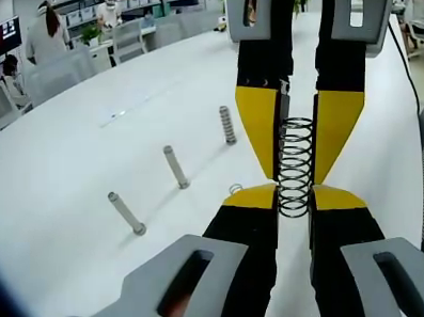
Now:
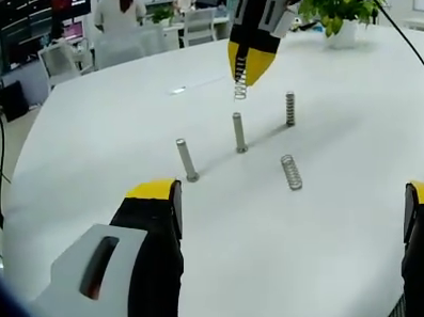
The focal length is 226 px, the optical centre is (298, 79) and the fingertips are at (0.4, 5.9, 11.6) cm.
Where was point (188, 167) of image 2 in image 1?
[130, 219]
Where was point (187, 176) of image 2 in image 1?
[134, 230]
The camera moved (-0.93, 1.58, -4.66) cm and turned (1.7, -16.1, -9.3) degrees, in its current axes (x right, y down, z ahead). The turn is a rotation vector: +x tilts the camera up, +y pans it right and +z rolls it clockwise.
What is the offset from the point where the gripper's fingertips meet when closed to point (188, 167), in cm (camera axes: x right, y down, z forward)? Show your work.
Same point in image 1: (130, 219)
Lens distortion: too large to triangulate
Depth: about 23.3 cm
Right of the camera: about -13.1 cm
Down from the camera: about 10.4 cm
Offset = (right, down, depth) - fingertips = (-13.1, 10.4, 23.3) - (0.4, 5.9, 11.6) = (-13.5, 4.5, 11.7) cm
If I closed now, would that point be between the fingertips? no
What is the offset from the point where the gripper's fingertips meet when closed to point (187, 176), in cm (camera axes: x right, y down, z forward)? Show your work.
Same point in image 1: (134, 230)
Lens distortion: too large to triangulate
Depth: about 23.9 cm
Right of the camera: about -13.8 cm
Down from the camera: about 12.0 cm
Offset = (right, down, depth) - fingertips = (-13.8, 12.0, 23.9) - (0.4, 5.9, 11.6) = (-14.2, 6.1, 12.3) cm
If I closed now, would that point be between the fingertips? no
